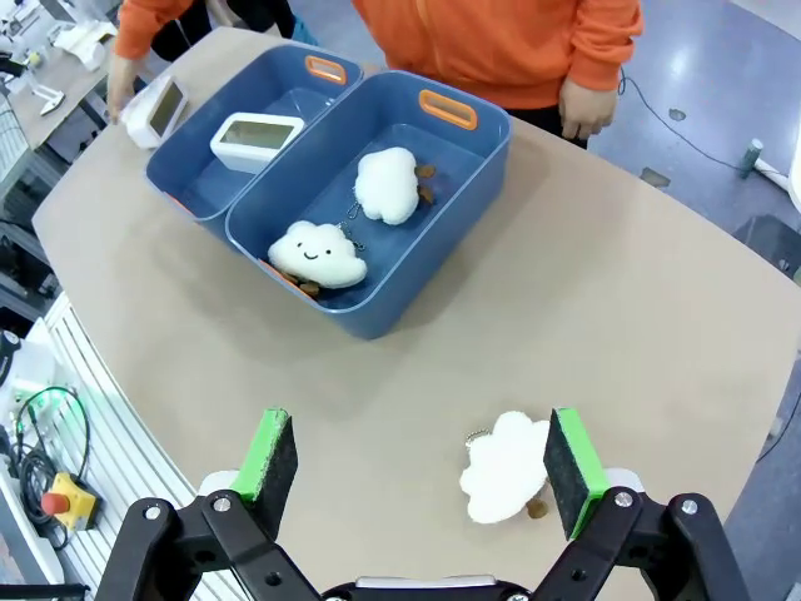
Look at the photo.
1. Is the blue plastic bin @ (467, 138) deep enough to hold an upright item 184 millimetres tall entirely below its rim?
no
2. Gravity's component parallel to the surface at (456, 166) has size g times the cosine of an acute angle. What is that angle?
85 degrees
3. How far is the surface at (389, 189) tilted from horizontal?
7 degrees
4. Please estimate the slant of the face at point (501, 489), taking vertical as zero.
80 degrees
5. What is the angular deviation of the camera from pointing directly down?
26 degrees
